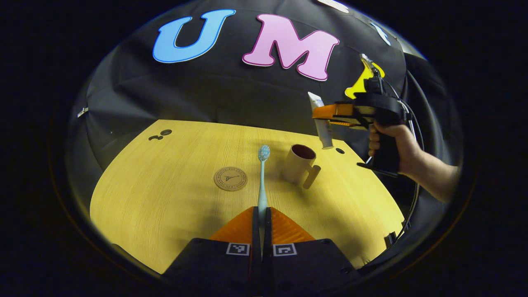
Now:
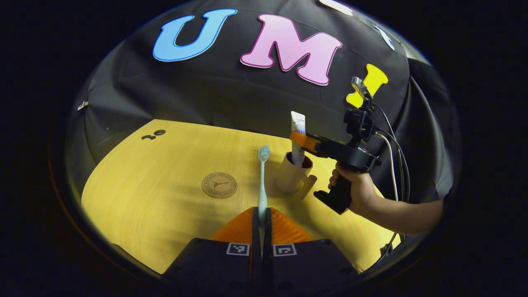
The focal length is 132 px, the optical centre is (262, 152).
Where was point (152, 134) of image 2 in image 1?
[159, 134]
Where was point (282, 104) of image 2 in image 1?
[285, 99]
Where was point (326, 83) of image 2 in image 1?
[325, 79]
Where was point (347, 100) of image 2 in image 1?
[346, 93]
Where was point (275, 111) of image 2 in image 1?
[278, 107]
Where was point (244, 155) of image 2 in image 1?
[251, 149]
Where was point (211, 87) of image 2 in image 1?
[214, 86]
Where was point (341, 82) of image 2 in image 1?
[339, 77]
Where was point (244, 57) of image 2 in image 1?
[246, 57]
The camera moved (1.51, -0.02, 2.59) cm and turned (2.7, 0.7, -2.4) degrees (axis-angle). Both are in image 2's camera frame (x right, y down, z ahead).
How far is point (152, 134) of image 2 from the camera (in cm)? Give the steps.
Match in image 1: (159, 134)
Lens distortion: too large to triangulate
Depth ≈ 38.7 cm
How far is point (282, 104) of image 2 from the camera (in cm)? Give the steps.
Match in image 1: (285, 99)
Lens distortion: too large to triangulate
Depth ≈ 50.4 cm
